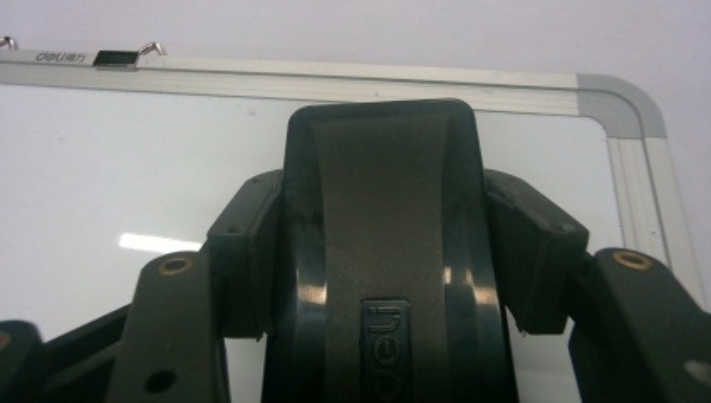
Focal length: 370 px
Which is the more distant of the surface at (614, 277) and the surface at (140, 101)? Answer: The surface at (140, 101) is the farther one.
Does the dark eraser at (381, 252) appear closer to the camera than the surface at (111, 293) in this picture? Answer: yes
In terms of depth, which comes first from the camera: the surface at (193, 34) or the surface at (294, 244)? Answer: The surface at (294, 244) is nearer.
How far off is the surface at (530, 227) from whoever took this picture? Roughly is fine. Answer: It's roughly 7 cm from the lens.
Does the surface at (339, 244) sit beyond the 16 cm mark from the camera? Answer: no
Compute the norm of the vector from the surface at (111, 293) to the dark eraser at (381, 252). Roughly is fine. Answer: The distance is about 9 cm.
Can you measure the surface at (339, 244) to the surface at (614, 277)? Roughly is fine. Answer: About 5 cm apart.
